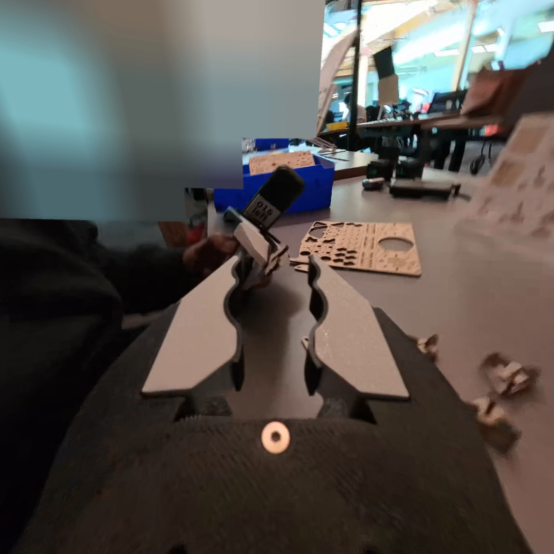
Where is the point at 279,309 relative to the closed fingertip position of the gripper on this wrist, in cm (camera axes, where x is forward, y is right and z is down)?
(13.3, 0.3, 5.4)

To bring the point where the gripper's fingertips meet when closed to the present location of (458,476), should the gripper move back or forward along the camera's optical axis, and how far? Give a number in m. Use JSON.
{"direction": "back", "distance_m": 0.105}

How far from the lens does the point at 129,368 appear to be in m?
0.07

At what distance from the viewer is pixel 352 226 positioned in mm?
461

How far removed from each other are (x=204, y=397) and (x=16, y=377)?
0.17m

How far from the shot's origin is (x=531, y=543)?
11.8 cm

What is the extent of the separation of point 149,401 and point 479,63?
314.21 inches

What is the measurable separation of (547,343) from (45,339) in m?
0.42

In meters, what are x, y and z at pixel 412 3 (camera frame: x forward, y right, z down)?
(4.738, 2.755, -5.579)

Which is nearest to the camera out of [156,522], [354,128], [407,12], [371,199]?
[156,522]

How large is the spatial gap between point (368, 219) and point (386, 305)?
0.907 ft

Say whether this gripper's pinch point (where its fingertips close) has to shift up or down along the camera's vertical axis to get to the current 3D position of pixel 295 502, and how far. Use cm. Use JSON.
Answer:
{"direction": "down", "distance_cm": 5.5}

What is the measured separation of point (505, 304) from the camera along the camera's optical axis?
9.93 inches

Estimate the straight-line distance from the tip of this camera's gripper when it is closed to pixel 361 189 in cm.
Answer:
63.4

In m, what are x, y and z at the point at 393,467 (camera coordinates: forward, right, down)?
(0.046, 0.023, 0.037)

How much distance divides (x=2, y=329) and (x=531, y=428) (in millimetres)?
365

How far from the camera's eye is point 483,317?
0.787 ft

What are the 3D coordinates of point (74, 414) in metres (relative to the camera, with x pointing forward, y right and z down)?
(0.174, -0.152, 0.103)

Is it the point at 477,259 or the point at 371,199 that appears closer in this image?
the point at 477,259

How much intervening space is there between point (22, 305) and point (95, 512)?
0.679ft

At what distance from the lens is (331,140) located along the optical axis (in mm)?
3793

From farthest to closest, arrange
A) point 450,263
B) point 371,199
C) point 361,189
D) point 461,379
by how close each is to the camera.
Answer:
point 361,189
point 371,199
point 450,263
point 461,379

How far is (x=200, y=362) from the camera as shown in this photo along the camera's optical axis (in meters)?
0.07

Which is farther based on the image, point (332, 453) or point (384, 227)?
point (384, 227)

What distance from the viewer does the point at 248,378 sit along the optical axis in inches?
8.33

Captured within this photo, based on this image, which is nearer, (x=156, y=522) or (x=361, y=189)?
(x=156, y=522)

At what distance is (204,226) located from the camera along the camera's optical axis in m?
1.63
